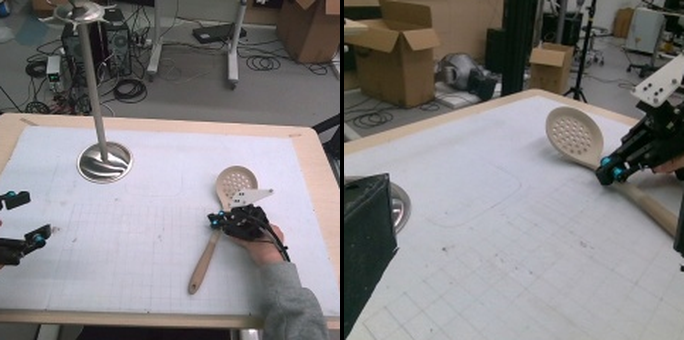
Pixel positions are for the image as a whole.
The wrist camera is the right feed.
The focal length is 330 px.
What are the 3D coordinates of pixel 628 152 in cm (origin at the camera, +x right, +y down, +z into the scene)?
(15.5, -2.4, 45.4)

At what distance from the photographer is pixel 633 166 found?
0.434m

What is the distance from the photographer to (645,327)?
276 mm

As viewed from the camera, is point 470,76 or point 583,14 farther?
point 583,14

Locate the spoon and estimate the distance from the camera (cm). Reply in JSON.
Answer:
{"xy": [575, 134], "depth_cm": 52.8}

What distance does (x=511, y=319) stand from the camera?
0.885 feet

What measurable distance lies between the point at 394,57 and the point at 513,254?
2.196 m

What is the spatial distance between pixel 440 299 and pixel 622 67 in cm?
392.2

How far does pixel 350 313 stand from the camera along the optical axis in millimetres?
66

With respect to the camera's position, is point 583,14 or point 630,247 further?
point 583,14

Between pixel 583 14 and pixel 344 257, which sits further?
pixel 583 14

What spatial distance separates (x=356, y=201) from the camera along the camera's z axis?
0.073 meters

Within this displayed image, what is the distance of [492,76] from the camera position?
259.6cm

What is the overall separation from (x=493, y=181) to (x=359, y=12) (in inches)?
100.76

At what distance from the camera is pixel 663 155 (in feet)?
1.386

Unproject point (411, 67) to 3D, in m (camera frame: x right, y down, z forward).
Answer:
(-0.708, -0.708, 2.258)

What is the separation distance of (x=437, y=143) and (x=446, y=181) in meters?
0.113

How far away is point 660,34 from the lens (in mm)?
3637
